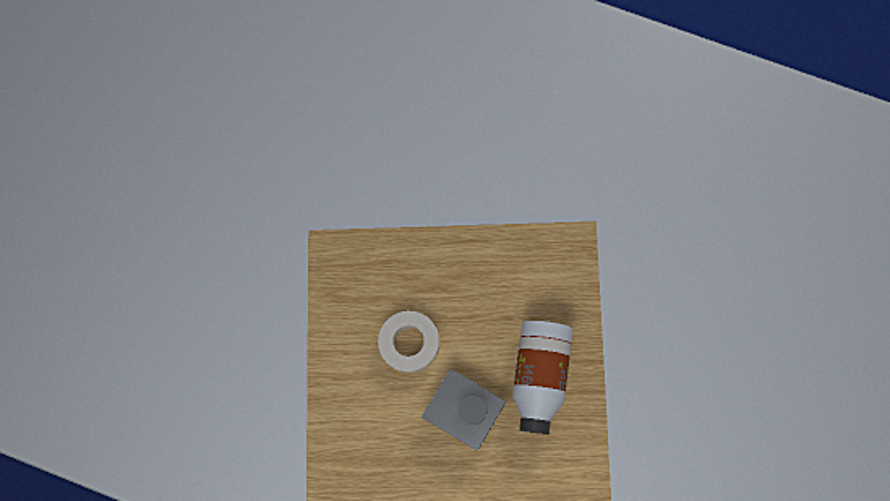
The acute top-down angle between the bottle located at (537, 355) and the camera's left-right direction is 82 deg.
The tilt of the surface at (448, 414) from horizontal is 0 deg.
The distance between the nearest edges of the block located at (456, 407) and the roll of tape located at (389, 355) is 2 centimetres.
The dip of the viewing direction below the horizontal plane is 76 deg.
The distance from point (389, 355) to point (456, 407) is 9 centimetres.
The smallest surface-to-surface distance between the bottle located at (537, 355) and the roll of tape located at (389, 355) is 8 centimetres.
